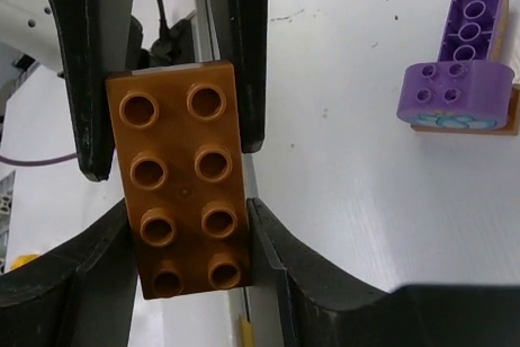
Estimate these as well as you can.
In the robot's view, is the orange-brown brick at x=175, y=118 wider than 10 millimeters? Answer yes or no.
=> Yes
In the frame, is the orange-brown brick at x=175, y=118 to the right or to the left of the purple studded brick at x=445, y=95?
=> left
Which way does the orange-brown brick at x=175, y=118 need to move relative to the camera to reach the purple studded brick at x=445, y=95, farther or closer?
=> farther
